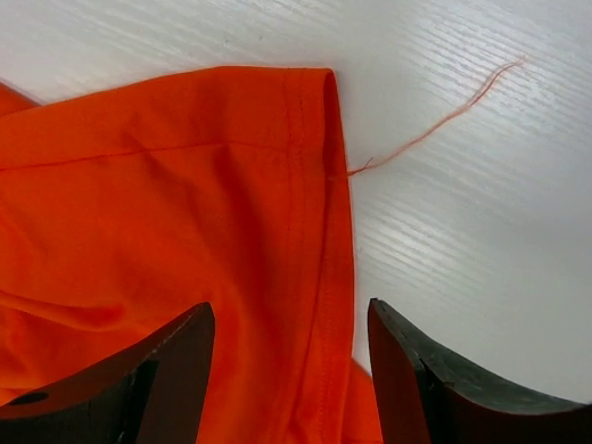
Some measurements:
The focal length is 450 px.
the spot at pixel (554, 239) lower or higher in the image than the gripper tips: higher
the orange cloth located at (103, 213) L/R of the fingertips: left
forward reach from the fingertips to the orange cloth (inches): 2.5
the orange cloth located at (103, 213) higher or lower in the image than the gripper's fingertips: higher
